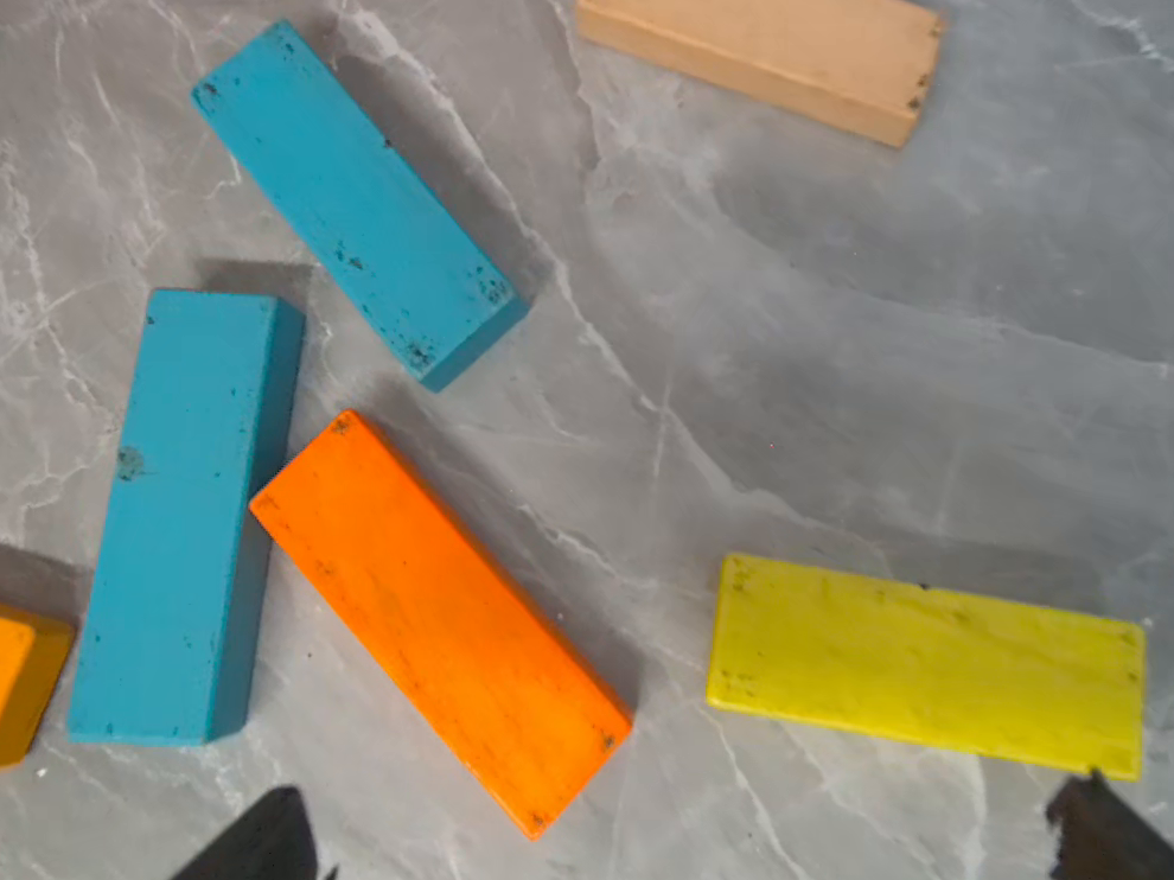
[request] How far from the camera would you say the yellow block at [927, 664] is? In inches, please. Leave out the unit.
[reply] 6.5
[request] Measure the yellow block at [927, 664] for me, longest side. In inches, please. Leave out the unit.
[reply] 3.5
